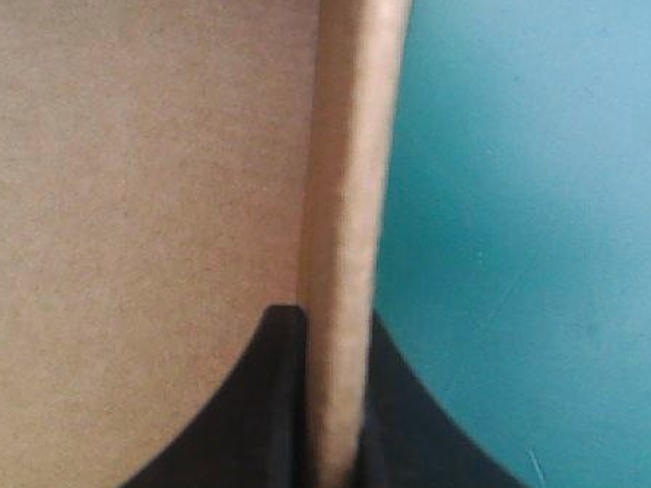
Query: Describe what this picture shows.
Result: A close-up shows black gripper fingers on either side of an upright brown cardboard edge, with flat brown cardboard on the left and a teal surface on the right.
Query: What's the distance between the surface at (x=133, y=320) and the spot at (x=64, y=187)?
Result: 38 millimetres.
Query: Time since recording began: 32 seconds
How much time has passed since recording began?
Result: 32 seconds
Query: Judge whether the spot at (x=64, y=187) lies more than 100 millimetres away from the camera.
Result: Yes.
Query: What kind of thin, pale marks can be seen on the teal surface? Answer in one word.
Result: Scratches
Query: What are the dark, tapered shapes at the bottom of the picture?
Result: They look like the black fingers of a gripper.
